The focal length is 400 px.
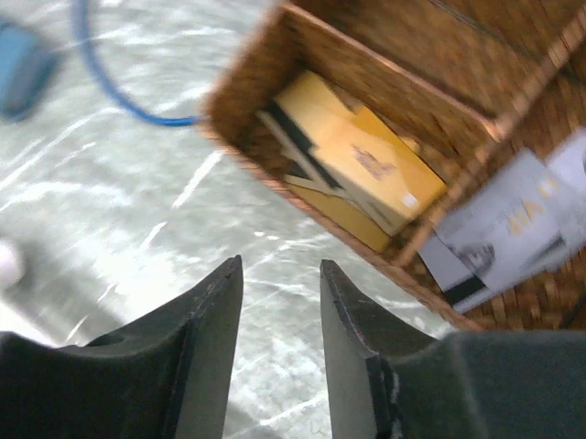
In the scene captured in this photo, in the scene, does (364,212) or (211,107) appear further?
(364,212)

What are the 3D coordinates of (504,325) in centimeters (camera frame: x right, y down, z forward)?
(14.1, 7.1, 26.3)

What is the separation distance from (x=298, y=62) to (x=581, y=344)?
0.30 m

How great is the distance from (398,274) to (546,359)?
179 mm

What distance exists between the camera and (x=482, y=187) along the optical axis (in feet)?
0.90

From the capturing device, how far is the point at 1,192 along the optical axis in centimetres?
35.3

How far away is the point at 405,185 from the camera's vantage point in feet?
0.93

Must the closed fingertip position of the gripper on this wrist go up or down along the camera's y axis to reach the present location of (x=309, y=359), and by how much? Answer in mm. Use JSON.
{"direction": "down", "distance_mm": 83}

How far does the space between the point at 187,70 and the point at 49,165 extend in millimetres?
147

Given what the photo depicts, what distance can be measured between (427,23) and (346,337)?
11.63 inches

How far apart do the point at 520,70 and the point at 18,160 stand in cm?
42.0

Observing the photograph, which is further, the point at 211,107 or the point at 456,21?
the point at 456,21

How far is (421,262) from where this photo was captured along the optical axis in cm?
27.7

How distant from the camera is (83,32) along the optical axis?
359 millimetres

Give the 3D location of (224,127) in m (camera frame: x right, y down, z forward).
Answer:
(-0.047, -0.063, 0.274)

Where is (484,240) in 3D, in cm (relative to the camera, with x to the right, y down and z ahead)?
(13.1, 1.5, 27.0)

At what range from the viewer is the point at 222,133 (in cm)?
27.6

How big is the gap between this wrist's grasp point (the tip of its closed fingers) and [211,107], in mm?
136

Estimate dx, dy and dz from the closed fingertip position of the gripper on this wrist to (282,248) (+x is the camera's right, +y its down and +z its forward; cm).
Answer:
(-0.3, 0.4, 15.0)

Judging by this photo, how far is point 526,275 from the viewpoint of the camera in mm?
262

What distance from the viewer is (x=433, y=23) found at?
0.30 m

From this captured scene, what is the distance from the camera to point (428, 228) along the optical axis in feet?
0.69

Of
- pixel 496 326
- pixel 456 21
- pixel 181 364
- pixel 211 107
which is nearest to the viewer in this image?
pixel 181 364

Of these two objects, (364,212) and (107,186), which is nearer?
(364,212)

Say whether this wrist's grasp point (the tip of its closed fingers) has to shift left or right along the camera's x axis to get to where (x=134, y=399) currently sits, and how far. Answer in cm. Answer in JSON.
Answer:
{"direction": "left", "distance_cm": 1.6}

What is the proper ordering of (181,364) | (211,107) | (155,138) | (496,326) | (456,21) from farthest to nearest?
(155,138), (456,21), (496,326), (211,107), (181,364)

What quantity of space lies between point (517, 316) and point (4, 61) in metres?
0.45
